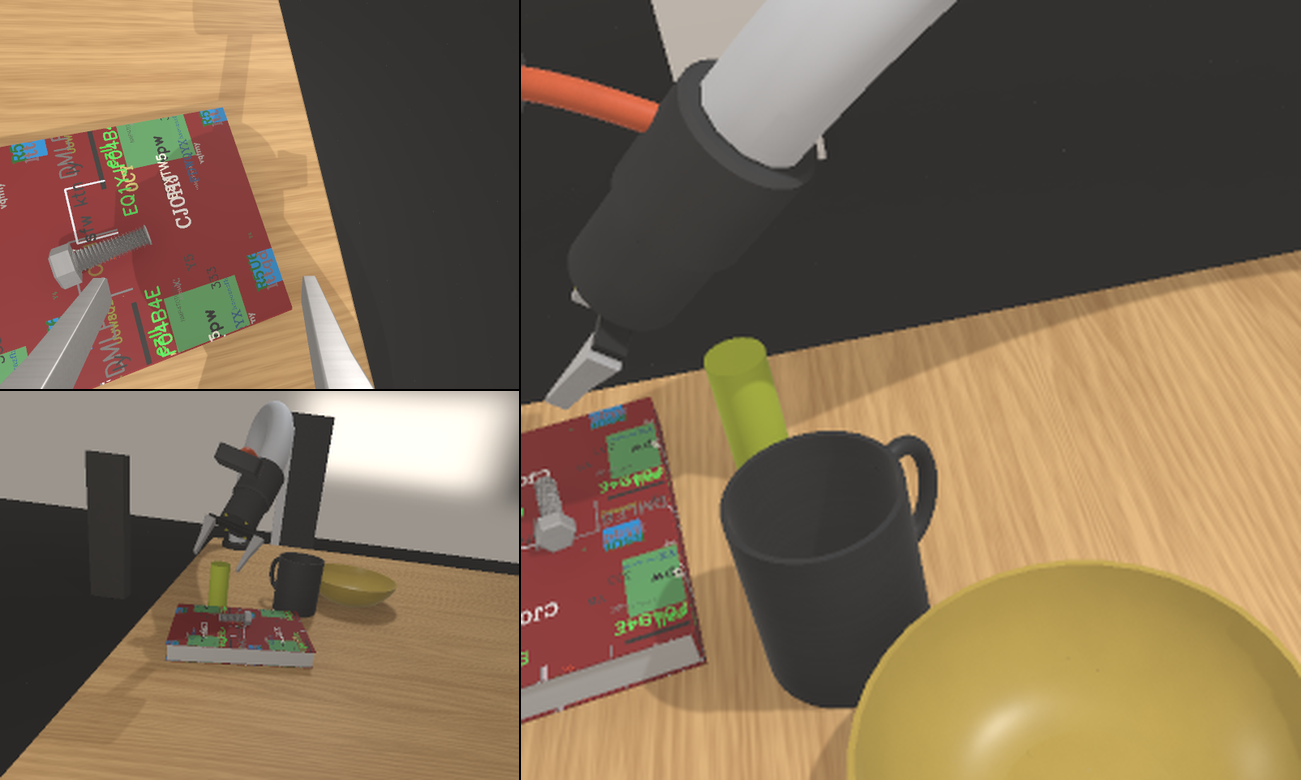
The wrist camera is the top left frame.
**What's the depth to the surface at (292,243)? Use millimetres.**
roughly 256 mm

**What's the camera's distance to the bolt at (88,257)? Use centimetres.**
roughly 18.5 cm

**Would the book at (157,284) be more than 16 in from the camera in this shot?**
no

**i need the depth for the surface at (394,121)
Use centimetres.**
roughly 117.4 cm

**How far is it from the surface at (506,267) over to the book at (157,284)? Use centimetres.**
roughly 123.3 cm

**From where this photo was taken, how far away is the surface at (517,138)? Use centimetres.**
roughly 129.2 cm

